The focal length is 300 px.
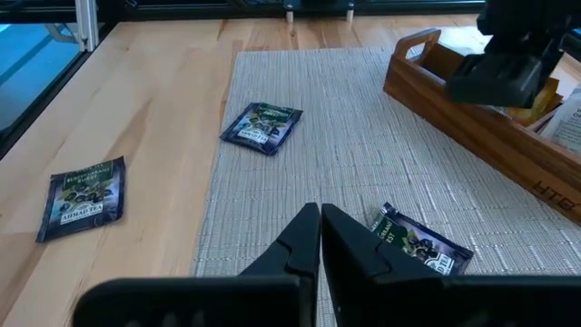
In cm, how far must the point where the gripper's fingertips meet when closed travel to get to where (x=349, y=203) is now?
15.8

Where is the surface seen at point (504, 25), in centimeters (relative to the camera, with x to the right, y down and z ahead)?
(16.9, -11.3, 23.7)

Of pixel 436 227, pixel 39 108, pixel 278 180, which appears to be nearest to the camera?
pixel 436 227

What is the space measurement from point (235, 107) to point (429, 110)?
224 mm

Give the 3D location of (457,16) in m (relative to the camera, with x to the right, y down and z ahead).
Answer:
(0.305, -0.280, 0.551)

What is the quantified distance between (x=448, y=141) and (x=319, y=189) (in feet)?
0.519

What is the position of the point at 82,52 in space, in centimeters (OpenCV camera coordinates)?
(-31.9, -16.9, 43.7)

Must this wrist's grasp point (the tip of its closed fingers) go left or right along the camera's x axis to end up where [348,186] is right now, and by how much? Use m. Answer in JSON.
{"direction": "right", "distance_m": 0.038}

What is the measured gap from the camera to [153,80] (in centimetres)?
39.3

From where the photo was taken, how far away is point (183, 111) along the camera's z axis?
34.9cm

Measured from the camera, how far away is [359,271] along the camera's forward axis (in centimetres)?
6.3

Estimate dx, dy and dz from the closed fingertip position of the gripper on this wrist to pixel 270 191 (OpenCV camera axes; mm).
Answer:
(-34, 5, 161)

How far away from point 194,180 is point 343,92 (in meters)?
0.215

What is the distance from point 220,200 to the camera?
10.33 inches

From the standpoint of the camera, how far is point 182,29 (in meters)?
0.499

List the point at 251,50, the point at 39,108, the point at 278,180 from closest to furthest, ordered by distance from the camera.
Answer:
the point at 278,180 → the point at 39,108 → the point at 251,50

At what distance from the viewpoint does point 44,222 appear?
0.805 feet

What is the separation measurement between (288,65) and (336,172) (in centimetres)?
20.7

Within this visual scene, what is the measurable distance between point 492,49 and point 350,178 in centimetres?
16.0

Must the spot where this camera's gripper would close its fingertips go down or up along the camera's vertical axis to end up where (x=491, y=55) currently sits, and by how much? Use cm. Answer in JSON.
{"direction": "up", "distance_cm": 10.7}

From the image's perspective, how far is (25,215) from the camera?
0.826 ft

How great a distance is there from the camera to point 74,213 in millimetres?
250

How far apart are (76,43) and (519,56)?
0.581 m

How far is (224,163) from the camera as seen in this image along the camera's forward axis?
292 millimetres

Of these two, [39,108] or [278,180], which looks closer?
[278,180]

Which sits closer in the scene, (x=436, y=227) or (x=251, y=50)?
(x=436, y=227)

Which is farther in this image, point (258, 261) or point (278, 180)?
point (278, 180)
